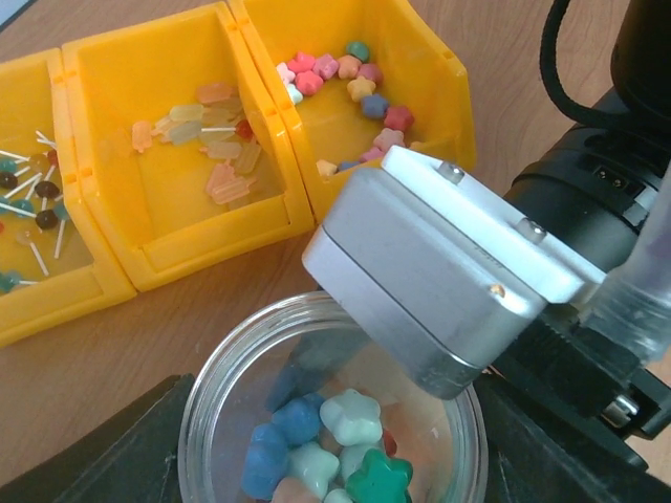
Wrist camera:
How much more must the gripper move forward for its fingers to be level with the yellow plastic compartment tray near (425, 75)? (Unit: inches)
9.7 inches more.

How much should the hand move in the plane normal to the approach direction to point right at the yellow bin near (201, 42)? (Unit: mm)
To center the yellow bin near (201, 42) on the tool axis, the gripper moves 102 millimetres left and 87 millimetres up.

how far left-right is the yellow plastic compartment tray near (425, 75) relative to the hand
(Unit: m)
For the yellow plastic compartment tray near (425, 75): 0.064 metres right.

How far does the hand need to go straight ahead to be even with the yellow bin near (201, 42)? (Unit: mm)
The yellow bin near (201, 42) is 278 millimetres ahead.

